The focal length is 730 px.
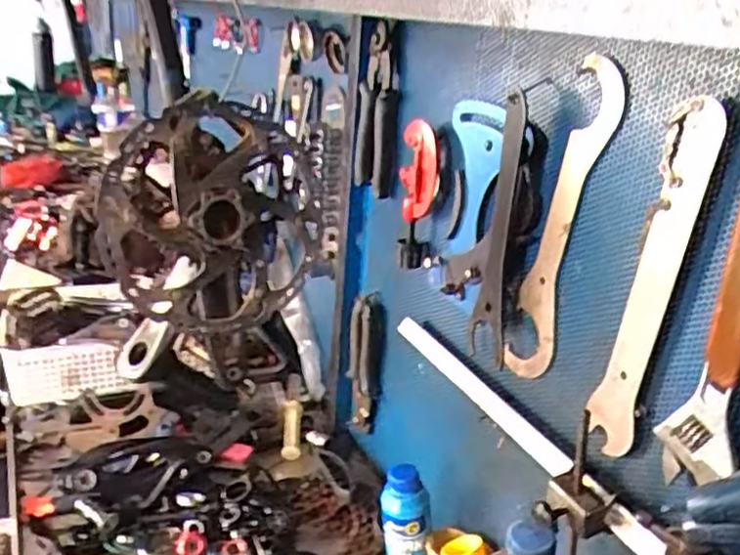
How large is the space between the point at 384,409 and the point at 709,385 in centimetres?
51.0

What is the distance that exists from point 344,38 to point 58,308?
1.864ft

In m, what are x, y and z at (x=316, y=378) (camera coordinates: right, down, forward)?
(-0.078, 0.147, 1.055)

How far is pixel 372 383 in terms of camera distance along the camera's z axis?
0.916m

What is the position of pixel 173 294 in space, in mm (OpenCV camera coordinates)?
(-166, 14, 616)

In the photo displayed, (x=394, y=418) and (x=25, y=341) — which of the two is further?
(x=25, y=341)

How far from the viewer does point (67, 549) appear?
792 mm

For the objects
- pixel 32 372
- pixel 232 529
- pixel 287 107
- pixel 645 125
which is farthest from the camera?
pixel 287 107

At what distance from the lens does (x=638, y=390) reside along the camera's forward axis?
52.3 cm

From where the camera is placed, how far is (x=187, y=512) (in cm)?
84.2

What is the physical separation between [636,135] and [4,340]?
0.842m

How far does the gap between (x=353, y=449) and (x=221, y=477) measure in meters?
0.179

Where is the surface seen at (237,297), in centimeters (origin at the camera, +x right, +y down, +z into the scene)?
(-12.5, 1.9, 68.4)

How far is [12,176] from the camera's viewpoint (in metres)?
1.908

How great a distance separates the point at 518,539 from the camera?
46.9cm

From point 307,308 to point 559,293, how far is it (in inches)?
21.81

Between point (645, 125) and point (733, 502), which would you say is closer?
point (733, 502)

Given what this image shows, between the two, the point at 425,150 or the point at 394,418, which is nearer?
the point at 425,150

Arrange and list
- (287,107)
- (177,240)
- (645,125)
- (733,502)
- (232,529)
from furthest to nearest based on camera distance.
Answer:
(287,107) > (232,529) > (177,240) > (645,125) > (733,502)

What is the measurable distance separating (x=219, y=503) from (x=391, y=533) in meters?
0.233

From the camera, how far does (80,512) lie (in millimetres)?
833

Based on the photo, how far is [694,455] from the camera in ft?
1.550

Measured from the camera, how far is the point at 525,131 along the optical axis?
0.579 meters
